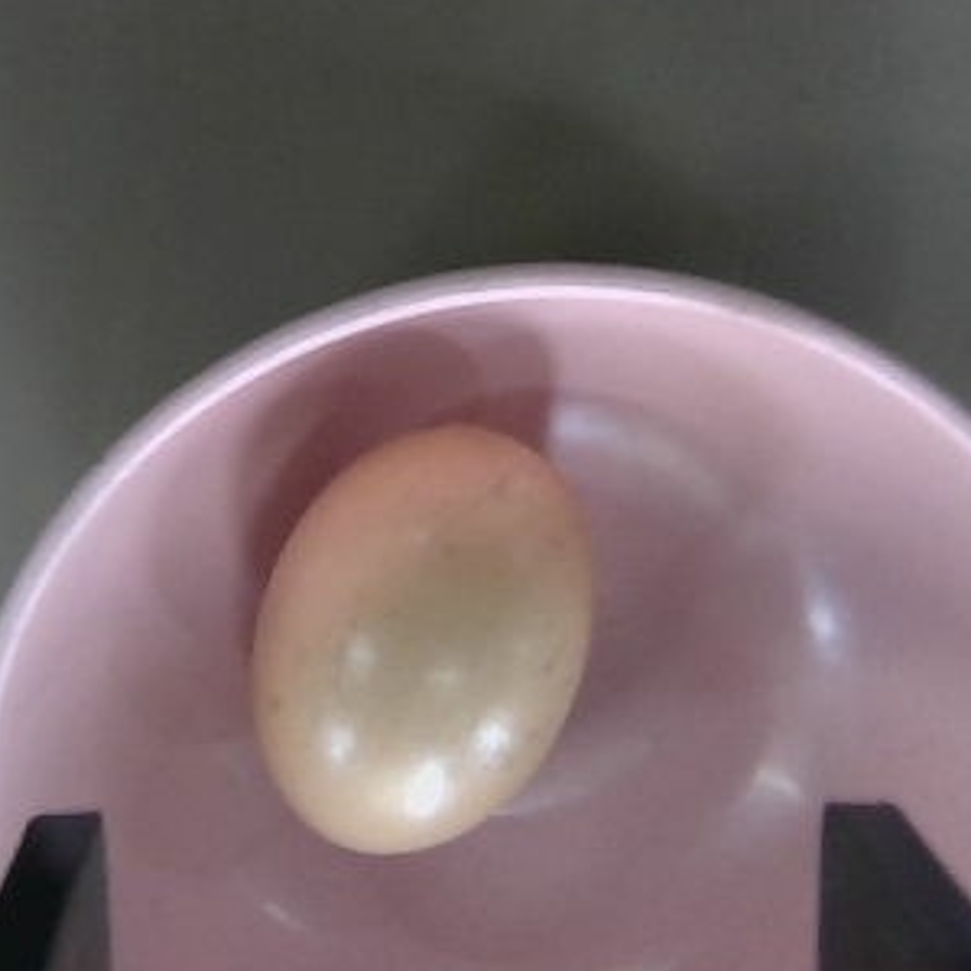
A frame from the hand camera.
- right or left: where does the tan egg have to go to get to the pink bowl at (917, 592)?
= right
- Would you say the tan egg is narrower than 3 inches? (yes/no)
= Yes.
